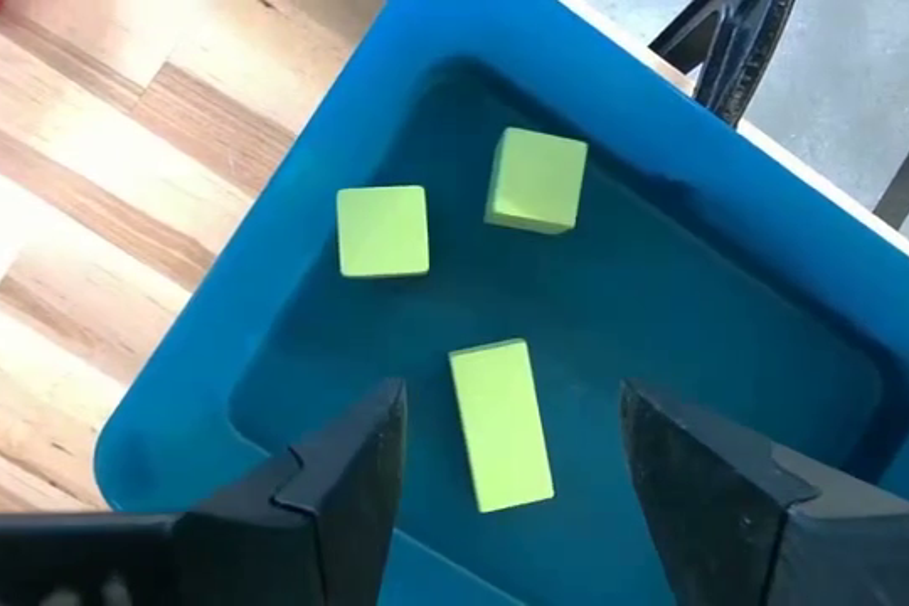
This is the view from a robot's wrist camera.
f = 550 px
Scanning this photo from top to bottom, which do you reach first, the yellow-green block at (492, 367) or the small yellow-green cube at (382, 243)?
the small yellow-green cube

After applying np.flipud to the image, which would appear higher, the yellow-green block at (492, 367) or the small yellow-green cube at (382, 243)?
the yellow-green block

